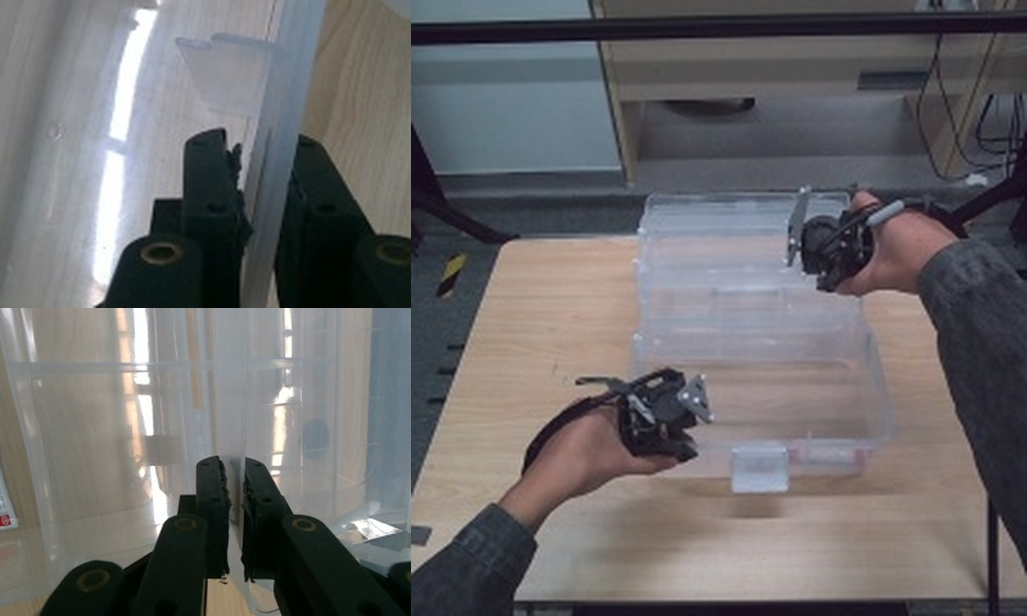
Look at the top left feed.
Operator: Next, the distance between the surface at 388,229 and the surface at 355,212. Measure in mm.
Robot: 112 mm
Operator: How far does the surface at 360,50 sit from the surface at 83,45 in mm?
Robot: 101 mm
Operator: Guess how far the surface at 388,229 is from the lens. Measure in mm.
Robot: 182 mm
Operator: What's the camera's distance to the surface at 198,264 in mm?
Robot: 71 mm
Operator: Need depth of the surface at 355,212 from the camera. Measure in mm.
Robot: 79 mm
